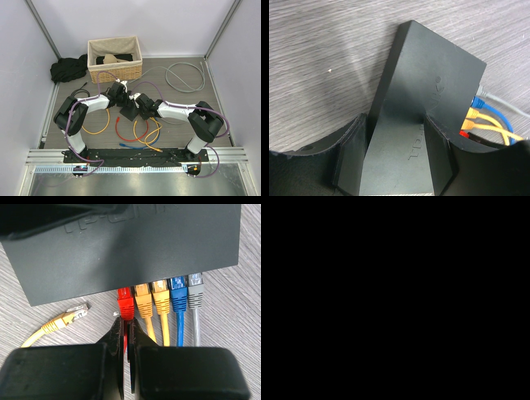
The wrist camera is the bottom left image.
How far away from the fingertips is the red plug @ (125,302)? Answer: 28 millimetres
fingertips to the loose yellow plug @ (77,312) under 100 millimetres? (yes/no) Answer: yes
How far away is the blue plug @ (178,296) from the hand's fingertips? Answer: 51 millimetres
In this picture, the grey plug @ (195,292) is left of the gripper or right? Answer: right
